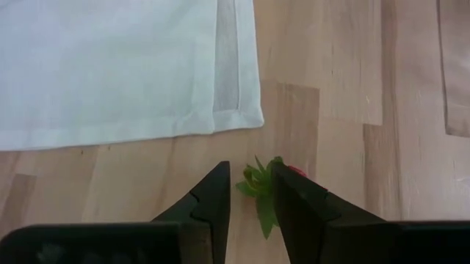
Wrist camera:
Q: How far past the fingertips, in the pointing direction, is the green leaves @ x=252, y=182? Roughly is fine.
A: 3 cm
